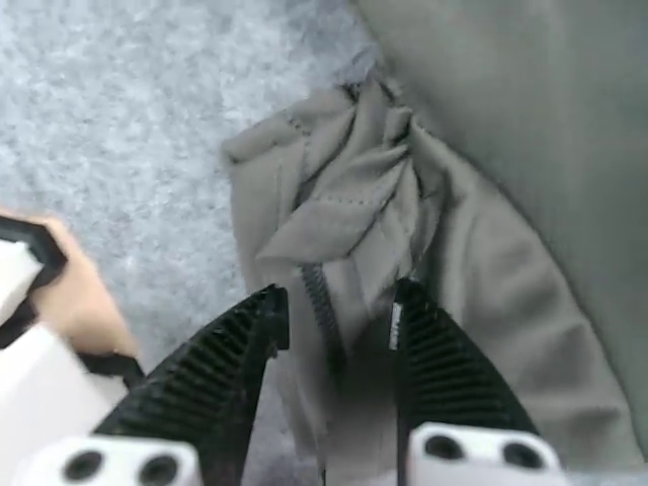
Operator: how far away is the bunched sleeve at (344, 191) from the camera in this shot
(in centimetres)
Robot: 11.6 centimetres
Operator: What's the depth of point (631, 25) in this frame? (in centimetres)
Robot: 9.4 centimetres
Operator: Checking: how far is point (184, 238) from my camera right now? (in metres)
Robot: 0.133 metres
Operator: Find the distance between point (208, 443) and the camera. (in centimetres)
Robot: 8.0 centimetres
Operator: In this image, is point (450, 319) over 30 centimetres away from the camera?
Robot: no
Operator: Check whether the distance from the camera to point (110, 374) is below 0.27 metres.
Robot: yes
